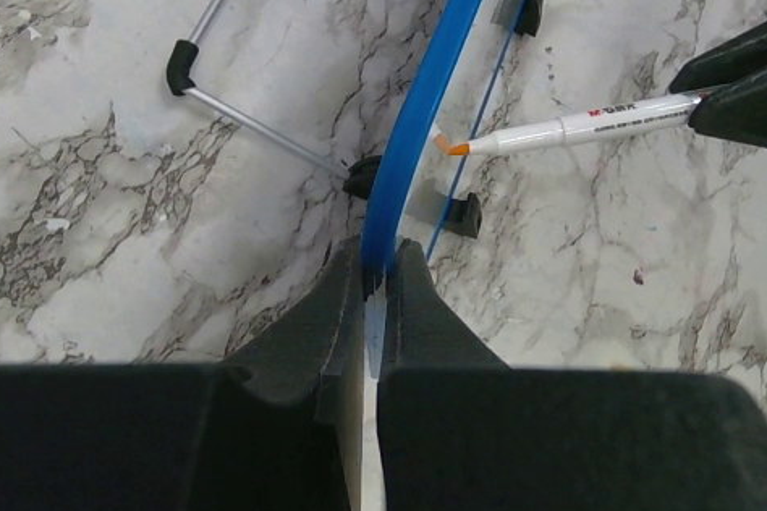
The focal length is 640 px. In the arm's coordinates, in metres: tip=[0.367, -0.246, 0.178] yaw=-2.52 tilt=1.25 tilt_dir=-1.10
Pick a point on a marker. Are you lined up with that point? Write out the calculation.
Marker: at (635, 118)
Going straight down, the gripper lands at: (249, 327)
Gap right in the image ≈ 0.081 m
Gap up in the image ≈ 0.049 m
Image right, in the arm's axes = (cos(yaw), sin(yaw)) = (cos(-2.52), sin(-2.52)) = (-0.813, -0.582)
Image up, in the arm's axes = (-sin(yaw), cos(yaw)) = (0.582, -0.813)
Move = gap right × image right + gap up × image up = 0.081 × (-0.813, -0.582) + 0.049 × (0.582, -0.813) = (-0.037, -0.087) m
Target = tip + move = (0.367, -0.246) + (-0.037, -0.087) = (0.330, -0.333) m
Distance to move = √((-0.037)² + (-0.087)²) = 0.095 m
Lined up (within 0.02 m)? 0.095 ≥ 0.02, so no
